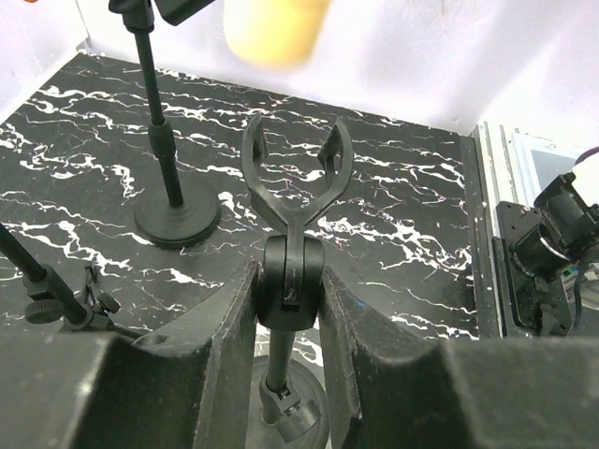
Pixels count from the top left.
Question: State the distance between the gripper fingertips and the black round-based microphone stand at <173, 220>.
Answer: I estimate 34.0 cm.

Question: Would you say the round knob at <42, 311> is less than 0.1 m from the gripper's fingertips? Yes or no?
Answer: No.

